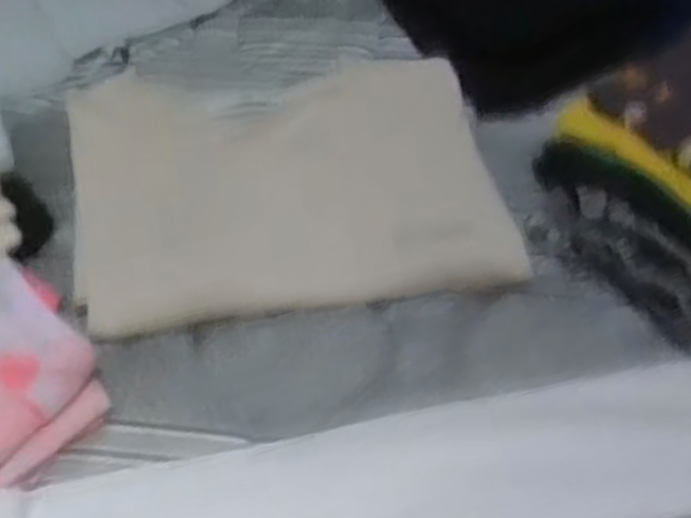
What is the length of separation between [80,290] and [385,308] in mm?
204

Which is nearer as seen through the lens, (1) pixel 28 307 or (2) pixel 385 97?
(1) pixel 28 307

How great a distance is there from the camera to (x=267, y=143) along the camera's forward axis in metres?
0.61

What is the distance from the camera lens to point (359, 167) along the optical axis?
594 millimetres

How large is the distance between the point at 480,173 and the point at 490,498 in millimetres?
236

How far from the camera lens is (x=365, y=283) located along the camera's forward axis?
0.54m

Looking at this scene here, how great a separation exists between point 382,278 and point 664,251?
180 millimetres

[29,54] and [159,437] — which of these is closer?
[159,437]

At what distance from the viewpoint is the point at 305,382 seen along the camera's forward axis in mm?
497

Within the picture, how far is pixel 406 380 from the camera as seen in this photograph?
20.05 inches

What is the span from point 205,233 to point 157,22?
0.907 feet

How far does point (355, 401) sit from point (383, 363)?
0.112 feet

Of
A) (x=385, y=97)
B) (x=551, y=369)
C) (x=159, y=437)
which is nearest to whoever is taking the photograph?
(x=159, y=437)

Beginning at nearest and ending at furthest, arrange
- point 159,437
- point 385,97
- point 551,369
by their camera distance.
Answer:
point 159,437, point 551,369, point 385,97

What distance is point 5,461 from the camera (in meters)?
0.43

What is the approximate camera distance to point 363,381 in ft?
1.65

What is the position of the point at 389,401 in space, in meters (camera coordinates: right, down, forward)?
(0.027, 0.088, 0.499)

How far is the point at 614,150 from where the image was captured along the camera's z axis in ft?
1.88

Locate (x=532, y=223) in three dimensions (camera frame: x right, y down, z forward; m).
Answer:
(0.135, -0.025, 0.599)

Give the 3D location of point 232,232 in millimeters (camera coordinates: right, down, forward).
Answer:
(-81, -19, 563)

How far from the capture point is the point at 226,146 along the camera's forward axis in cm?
61.3

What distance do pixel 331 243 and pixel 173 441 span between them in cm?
17.6

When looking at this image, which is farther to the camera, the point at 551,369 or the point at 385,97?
the point at 385,97
